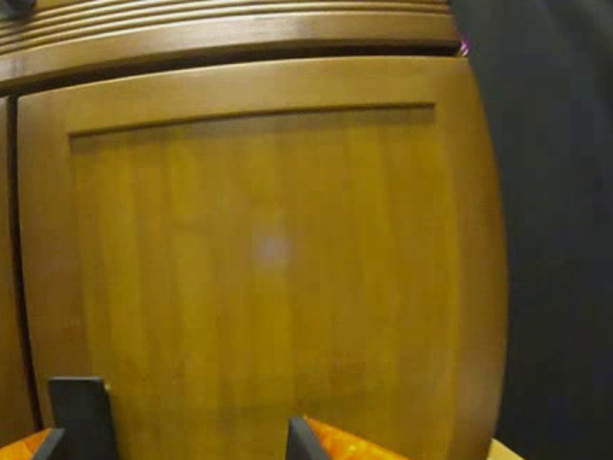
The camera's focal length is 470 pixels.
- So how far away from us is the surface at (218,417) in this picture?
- Approximately 22.9 centimeters.
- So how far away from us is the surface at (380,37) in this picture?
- Approximately 25.3 centimeters.
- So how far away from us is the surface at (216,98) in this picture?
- Approximately 23.6 centimeters.
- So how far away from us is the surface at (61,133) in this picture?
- Approximately 22.4 centimeters.
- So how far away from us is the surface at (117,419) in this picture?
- Approximately 22.2 centimeters.
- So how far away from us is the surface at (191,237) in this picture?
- Approximately 23.1 centimeters.
